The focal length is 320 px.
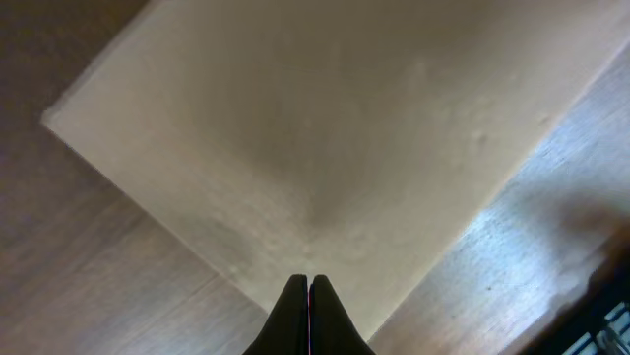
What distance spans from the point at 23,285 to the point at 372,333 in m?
0.25

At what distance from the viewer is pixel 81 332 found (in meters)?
0.21

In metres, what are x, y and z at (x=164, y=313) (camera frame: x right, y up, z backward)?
(-0.107, -0.095, -0.223)

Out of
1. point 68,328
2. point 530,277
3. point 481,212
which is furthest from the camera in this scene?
point 530,277

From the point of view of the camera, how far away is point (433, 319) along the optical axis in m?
0.28

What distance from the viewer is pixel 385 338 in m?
0.27

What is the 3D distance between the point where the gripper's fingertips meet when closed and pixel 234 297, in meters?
0.16

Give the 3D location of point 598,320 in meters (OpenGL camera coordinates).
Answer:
(0.271, -0.137, -0.305)

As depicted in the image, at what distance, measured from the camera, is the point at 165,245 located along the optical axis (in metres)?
0.22

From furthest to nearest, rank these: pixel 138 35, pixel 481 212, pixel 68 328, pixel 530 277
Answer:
pixel 530 277
pixel 481 212
pixel 68 328
pixel 138 35

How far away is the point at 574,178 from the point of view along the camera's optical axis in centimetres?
28.8

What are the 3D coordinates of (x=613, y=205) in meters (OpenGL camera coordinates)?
(0.285, -0.026, -0.303)

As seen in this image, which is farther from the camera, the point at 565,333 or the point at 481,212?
the point at 565,333

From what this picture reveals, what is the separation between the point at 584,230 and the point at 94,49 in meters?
0.42

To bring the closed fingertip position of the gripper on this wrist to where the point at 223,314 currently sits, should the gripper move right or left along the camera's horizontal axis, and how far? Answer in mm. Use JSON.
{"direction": "left", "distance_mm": 67}

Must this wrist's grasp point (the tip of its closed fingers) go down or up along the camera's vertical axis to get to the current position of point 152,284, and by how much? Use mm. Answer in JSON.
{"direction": "down", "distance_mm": 39}

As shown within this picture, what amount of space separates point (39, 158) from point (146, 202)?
0.215 ft

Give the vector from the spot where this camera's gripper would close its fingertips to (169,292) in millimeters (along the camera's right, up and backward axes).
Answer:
(-102, -46, -127)

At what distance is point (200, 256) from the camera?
223 millimetres

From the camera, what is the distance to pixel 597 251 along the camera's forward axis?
0.31 meters

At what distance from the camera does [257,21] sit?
19.7 cm

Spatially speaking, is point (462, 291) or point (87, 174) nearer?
point (87, 174)

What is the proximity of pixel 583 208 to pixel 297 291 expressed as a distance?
0.33 m

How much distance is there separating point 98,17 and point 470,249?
31.7cm

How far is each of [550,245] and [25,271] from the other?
412 millimetres

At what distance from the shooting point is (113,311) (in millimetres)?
215

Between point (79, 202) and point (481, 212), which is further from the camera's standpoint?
point (481, 212)
